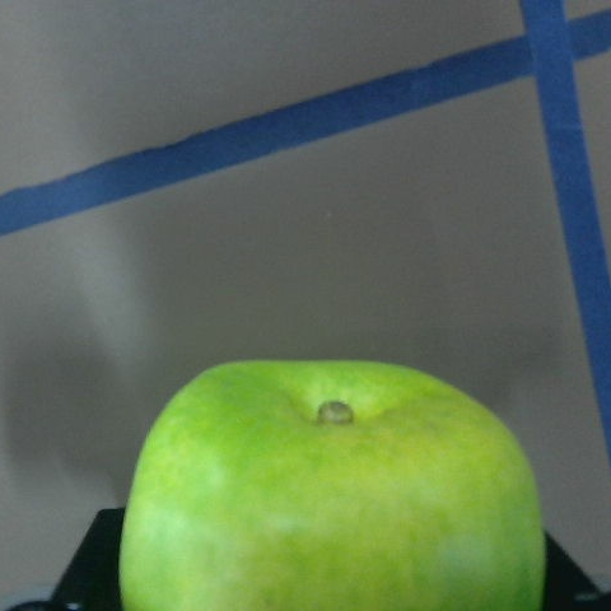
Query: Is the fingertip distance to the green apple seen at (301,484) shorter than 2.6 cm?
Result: no
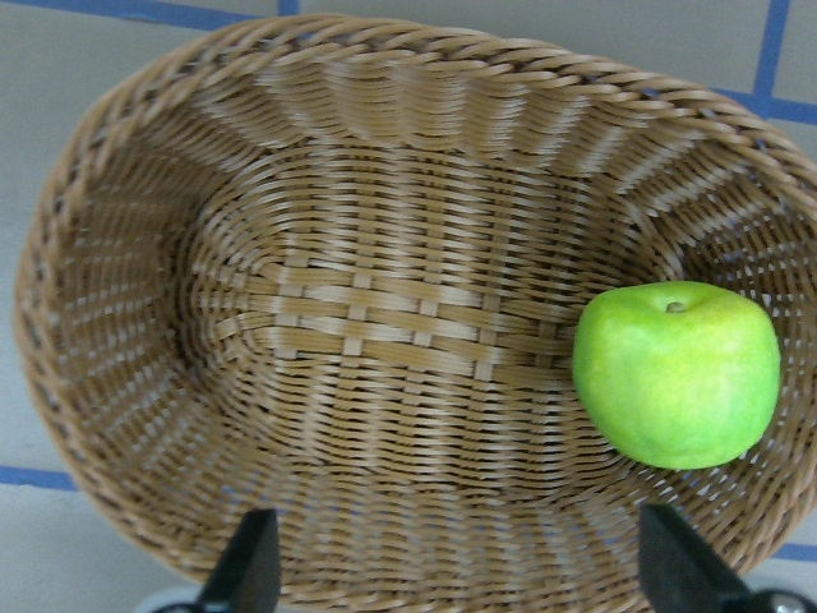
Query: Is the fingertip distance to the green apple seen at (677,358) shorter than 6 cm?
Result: no
